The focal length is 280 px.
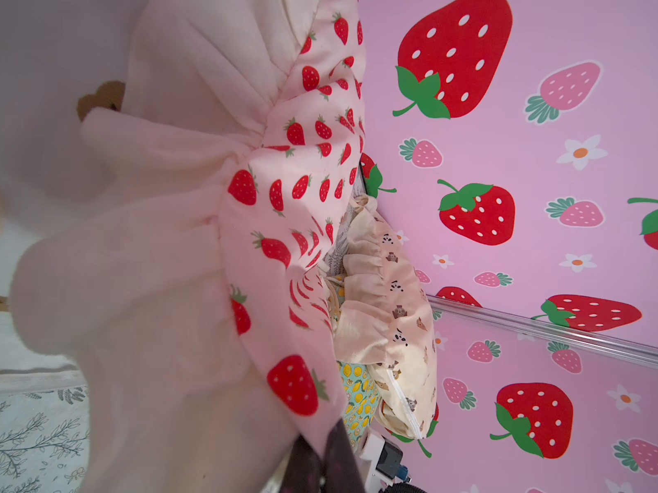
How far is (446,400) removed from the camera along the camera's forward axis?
788 mm

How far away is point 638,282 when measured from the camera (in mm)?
586

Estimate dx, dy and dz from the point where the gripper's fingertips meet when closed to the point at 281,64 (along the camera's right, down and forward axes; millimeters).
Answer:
(-34, -177, 109)

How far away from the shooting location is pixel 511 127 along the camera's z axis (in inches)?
19.49

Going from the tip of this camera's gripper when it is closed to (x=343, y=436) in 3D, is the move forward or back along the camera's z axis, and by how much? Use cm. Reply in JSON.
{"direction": "back", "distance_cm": 1.9}

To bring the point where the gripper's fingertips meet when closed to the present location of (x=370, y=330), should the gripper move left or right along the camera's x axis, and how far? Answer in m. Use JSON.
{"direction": "right", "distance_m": 0.071}

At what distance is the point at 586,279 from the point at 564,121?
0.39 meters

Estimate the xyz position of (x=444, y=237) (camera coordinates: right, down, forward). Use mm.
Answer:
(315, -21, 755)

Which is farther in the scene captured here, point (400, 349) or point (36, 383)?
point (400, 349)

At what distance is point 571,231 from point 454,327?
0.44 metres

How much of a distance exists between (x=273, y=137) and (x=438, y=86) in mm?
441

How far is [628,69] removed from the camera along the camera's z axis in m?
0.38

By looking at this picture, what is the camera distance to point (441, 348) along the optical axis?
2.872 feet

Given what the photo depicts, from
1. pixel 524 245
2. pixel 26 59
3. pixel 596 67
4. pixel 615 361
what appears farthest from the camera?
pixel 615 361

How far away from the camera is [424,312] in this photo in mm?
568

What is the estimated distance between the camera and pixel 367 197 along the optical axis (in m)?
0.66

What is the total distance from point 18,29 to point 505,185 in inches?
27.11

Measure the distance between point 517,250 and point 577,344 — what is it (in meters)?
0.35

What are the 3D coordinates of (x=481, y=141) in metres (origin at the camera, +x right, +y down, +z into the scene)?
(0.291, -0.188, 0.535)

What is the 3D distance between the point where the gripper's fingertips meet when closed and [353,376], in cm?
50.0

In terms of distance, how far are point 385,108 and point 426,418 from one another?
24.61 inches

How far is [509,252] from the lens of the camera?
2.259ft

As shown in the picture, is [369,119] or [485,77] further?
[369,119]

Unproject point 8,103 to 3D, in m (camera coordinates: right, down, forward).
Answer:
(-0.213, -0.089, 0.183)

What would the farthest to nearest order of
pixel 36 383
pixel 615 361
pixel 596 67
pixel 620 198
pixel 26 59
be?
pixel 615 361
pixel 620 198
pixel 596 67
pixel 36 383
pixel 26 59

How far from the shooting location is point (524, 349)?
805 mm

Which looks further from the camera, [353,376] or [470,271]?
[470,271]
